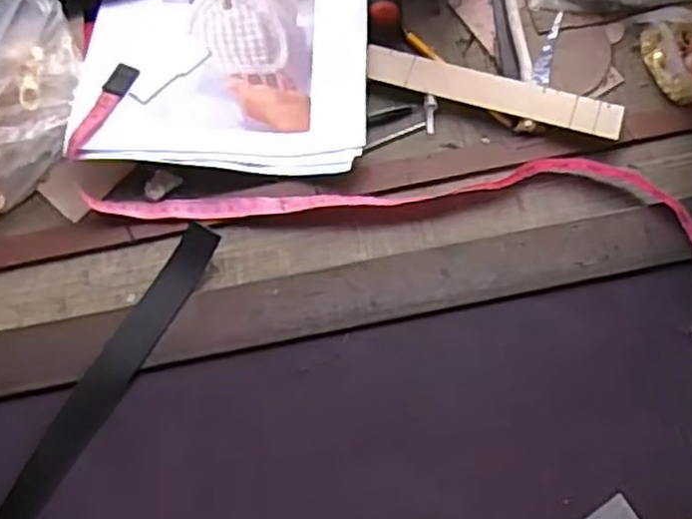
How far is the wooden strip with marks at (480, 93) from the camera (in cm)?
57.9
